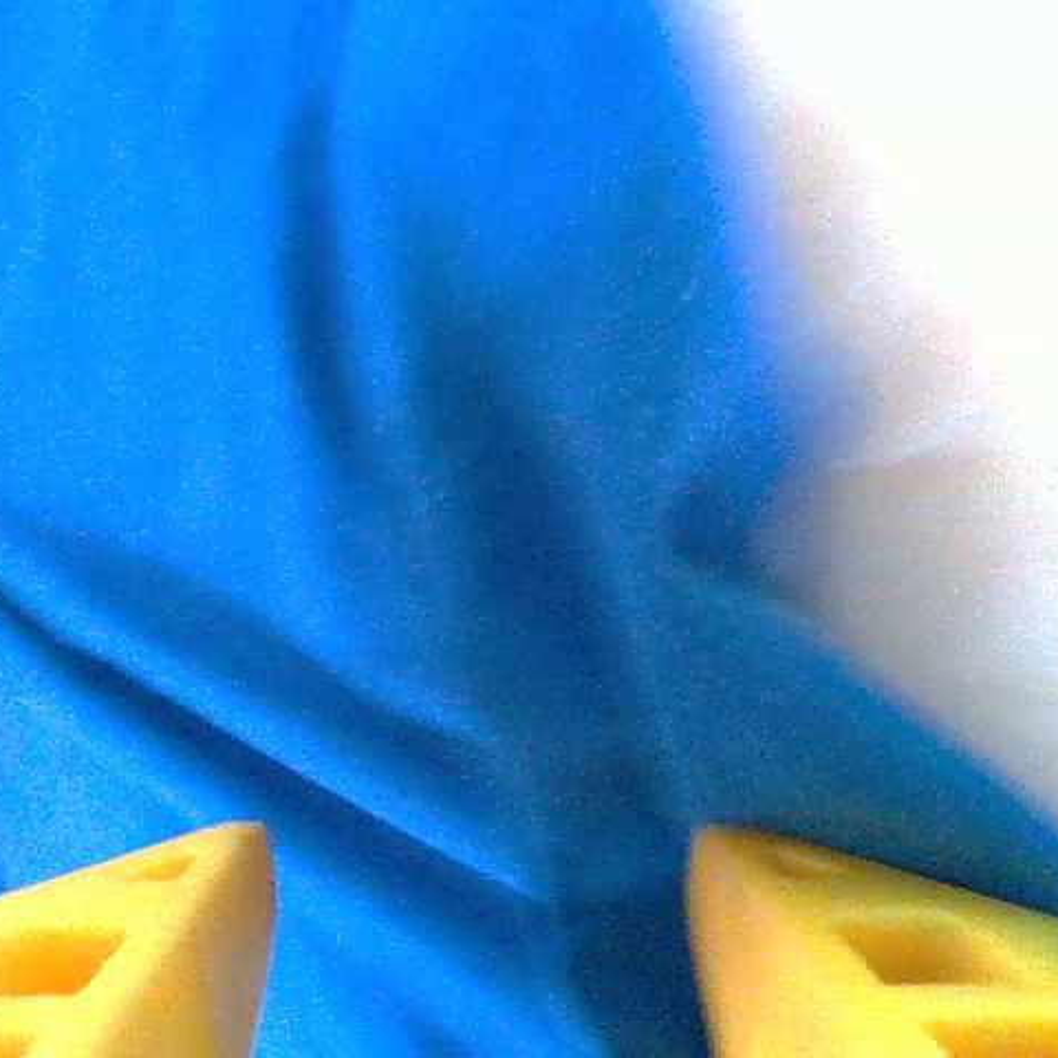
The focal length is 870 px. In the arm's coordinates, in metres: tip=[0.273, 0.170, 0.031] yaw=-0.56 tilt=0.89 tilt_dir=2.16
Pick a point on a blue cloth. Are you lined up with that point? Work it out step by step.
Blue cloth: at (338, 340)
Where the gripper would land if it went straight down: (612, 808)
Gap right in the picture ~ -0.054 m
Gap up in the picture ~ 0.061 m
Picture right, in the arm's axes = (cos(yaw), sin(yaw)) = (cos(-0.56), sin(-0.56)) = (0.847, -0.531)
Picture up, in the arm's axes = (-sin(yaw), cos(yaw)) = (0.531, 0.847)
Move = gap right * picture right + gap up * picture up = -0.054 * (0.847, -0.531) + 0.061 * (0.531, 0.847) = (-0.013, 0.080) m
New position = tip + move = (0.273, 0.170) + (-0.013, 0.080) = (0.260, 0.250) m
Distance to move = sqrt((-0.013)**2 + 0.080**2) = 0.081 m
Lined up (within 0.02 m)? 0.081 >= 0.02, so no
